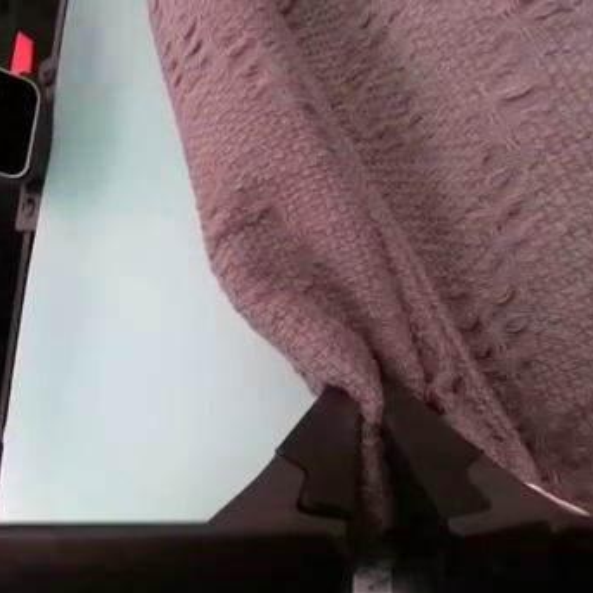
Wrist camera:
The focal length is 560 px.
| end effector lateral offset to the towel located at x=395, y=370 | right 0.008 m |
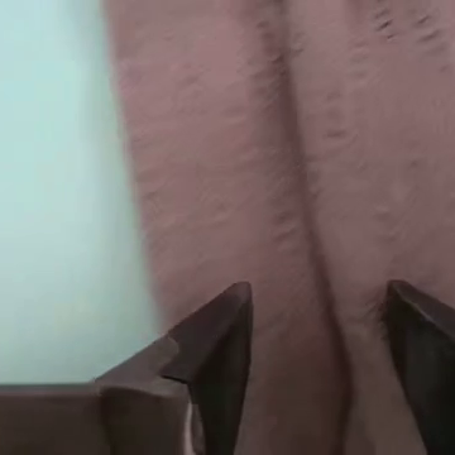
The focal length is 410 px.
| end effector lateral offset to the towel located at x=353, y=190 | right 0.011 m |
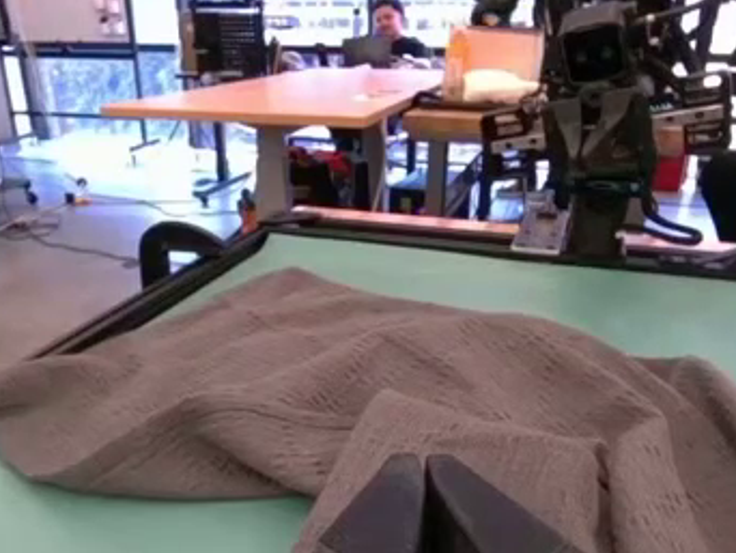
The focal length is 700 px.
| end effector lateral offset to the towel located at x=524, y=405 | right 0.086 m |
